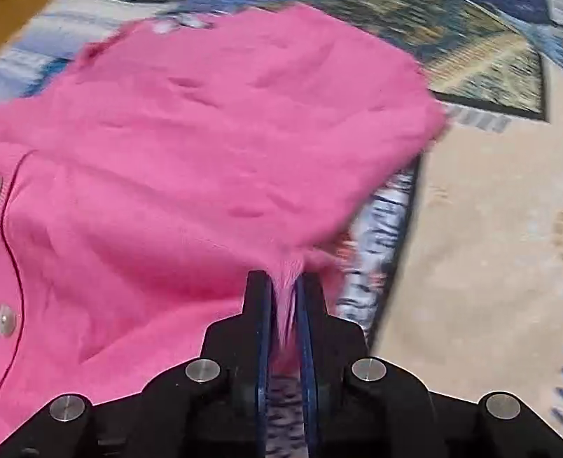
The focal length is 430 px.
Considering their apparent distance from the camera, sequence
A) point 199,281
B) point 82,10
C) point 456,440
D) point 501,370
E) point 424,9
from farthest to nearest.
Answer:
point 82,10, point 424,9, point 501,370, point 199,281, point 456,440

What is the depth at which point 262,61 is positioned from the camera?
246 millimetres

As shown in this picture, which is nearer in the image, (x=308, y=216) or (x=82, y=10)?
(x=308, y=216)

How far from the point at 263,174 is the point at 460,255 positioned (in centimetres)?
10.1

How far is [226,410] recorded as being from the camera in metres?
0.075

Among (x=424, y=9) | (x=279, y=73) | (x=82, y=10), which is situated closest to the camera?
(x=279, y=73)

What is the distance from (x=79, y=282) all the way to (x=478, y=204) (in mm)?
186

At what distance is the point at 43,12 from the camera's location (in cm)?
47.4

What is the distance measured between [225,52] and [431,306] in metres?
0.191

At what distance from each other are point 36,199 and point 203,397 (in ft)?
0.406

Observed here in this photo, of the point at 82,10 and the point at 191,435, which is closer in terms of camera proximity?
the point at 191,435

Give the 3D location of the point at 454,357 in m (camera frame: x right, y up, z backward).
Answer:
(0.077, -0.059, -0.179)

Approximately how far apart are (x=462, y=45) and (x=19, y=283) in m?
0.292

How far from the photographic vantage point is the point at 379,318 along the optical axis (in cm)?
18.9

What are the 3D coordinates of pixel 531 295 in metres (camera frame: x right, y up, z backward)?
(0.118, -0.035, -0.181)

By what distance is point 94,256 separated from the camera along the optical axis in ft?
0.490

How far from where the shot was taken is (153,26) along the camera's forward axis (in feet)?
1.004

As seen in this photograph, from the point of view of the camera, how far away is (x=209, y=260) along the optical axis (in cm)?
13.7

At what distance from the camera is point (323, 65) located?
253mm

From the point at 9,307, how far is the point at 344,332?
0.144 meters

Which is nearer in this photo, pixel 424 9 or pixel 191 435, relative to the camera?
pixel 191 435

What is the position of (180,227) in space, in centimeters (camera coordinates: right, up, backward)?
(-3.4, 0.0, -14.2)

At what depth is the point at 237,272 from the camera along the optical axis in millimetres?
134
